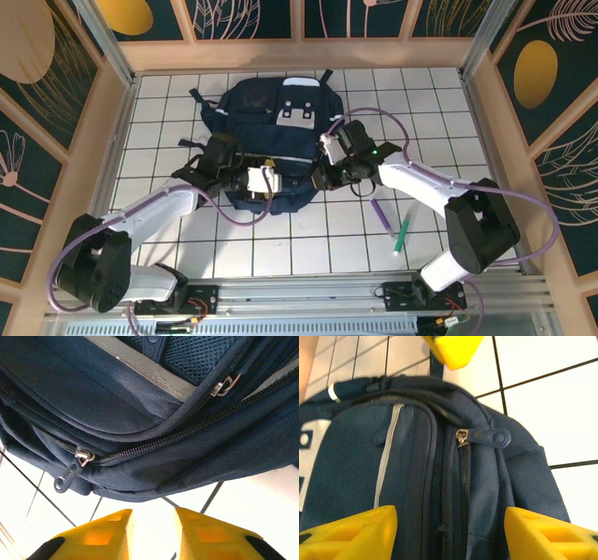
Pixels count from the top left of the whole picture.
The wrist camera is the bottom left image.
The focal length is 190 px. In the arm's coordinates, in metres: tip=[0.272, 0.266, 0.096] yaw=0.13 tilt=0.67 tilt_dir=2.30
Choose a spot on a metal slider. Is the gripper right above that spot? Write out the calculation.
Metal slider: pixel (224, 385)
Where the gripper would land: (190, 492)
Gap right in the image ≈ 0.036 m
Gap up in the image ≈ 0.063 m
Image right, in the arm's axes = (cos(yaw), sin(yaw)) = (cos(0.13), sin(0.13)) = (0.992, 0.130)
Image up, in the arm's axes = (-sin(yaw), cos(yaw)) = (-0.130, 0.992)
Move = gap right × image right + gap up × image up = 0.036 × (0.992, 0.130) + 0.063 × (-0.130, 0.992) = (0.028, 0.067) m
Goal = tip + move = (0.272, 0.266) + (0.028, 0.067) = (0.300, 0.333) m
Length of the move = √(0.028² + 0.067²) = 0.073 m
Lined up (within 0.02 m)? 0.073 ≥ 0.02, so no
